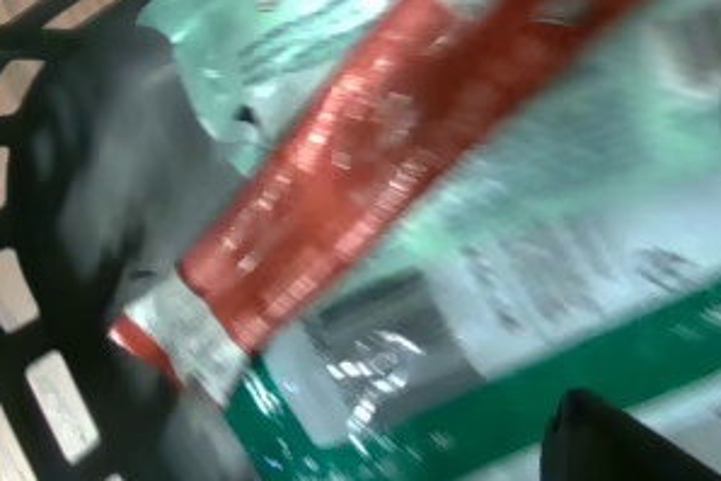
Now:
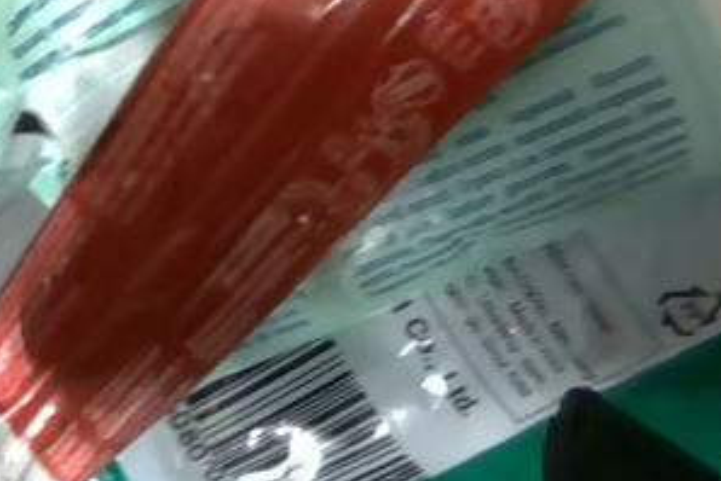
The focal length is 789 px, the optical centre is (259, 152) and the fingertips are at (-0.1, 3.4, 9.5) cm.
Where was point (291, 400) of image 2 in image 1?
[388, 314]
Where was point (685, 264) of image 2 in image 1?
[656, 233]
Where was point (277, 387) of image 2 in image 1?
[378, 304]
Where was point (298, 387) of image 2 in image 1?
[394, 305]
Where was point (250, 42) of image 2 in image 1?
[388, 68]
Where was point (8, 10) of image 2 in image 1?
[240, 44]
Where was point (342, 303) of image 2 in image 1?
[432, 240]
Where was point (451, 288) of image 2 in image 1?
[503, 243]
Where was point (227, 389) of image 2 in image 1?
[346, 306]
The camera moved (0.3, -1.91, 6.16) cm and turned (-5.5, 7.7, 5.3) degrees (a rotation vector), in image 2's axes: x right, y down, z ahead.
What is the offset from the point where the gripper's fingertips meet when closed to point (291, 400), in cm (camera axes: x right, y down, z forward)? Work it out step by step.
Match in image 1: (388, 314)
Lens distortion: small
Without the rotation = (388, 314) rotated by (5.5, -7.7, -5.3) degrees = (290, 227)
Disparity in y = 227 - 400 = -173 px
Pixels from centre = 227 - 152 = 75 px
Depth = (focal length * move down - pixels from centre * move ahead) / disparity = (789 * (-1.91) - 75 * 6.16) / (-173) = (-1506.99 - 462) / (-173) = -1968.99 / (-173) = 11.4 cm
Right of the camera = (x - centre x) * depth / focal length = (291 - 259) * 11.4 / 789 = 0.5 cm
Down from the camera = (y - centre y) * depth / focal length = (400 - 152) * 11.4 / 789 = 3.6 cm
Offset = (right, down, depth) - fingertips = (0.5, 3.6, 11.4) - (-0.1, 3.4, 9.5) = (0.6, 0.2, 1.9) cm
Would the fingertips close on that exact spot? no
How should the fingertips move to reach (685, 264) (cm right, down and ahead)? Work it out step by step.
Match in image 1: (656, 233)
Lens distortion: small
Without the rotation = (656, 233) rotated by (5.5, -7.7, -5.3) degrees = (532, 125)
Disparity in x = 532 - 685 = -153 px
Pixels from centre = 532 - 259 = 273 px
Depth = (focal length * move right - pixels from centre * move ahead) / disparity = (789 * 0.3 - 273 * 6.16) / (-153) = (236.7 - 1681.68) / (-153) = -1444.98 / (-153) = 9.4 cm
Right of the camera = (x - centre x) * depth / focal length = (685 - 259) * 9.4 / 789 = 5.1 cm
Down from the camera = (y - centre y) * depth / focal length = (264 - 152) * 9.4 / 789 = 1.3 cm
Offset = (right, down, depth) - fingertips = (5.1, 1.3, 9.4) - (-0.1, 3.4, 9.5) = (5.2, -2.1, -0.1) cm
Would the fingertips close on that exact spot? no
